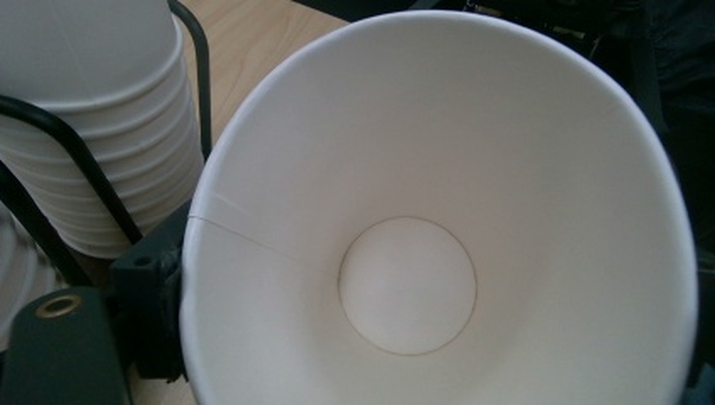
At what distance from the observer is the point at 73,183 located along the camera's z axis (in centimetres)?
15.7

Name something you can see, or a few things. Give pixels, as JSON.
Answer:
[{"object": "cup", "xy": [405, 286]}]

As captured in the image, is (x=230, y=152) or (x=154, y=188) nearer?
(x=230, y=152)

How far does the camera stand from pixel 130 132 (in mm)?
152

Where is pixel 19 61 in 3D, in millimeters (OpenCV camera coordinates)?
(-109, -45, 117)

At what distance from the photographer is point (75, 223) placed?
18.4 centimetres

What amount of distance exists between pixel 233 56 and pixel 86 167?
263 millimetres

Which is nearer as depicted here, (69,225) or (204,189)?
(204,189)

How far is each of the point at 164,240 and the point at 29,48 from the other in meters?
0.097

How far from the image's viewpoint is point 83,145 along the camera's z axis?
13.9 cm

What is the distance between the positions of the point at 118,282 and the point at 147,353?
0.046 ft

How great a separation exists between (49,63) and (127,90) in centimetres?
2.4

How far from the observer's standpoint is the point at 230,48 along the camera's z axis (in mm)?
378

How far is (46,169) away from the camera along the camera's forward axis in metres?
0.150

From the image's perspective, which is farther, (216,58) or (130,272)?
(216,58)

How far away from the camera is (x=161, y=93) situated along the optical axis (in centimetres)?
15.4

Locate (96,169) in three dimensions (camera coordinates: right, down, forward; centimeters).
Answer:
(-10.7, -1.4, 14.9)

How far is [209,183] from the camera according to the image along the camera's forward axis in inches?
2.89
